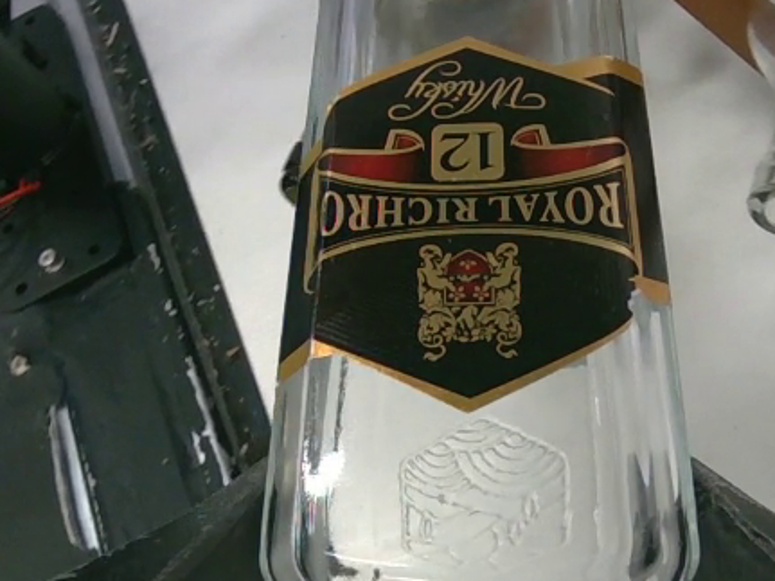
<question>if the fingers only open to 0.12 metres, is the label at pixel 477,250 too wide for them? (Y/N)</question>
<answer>N</answer>
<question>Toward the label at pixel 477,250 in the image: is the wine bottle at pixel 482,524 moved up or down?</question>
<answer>up</answer>
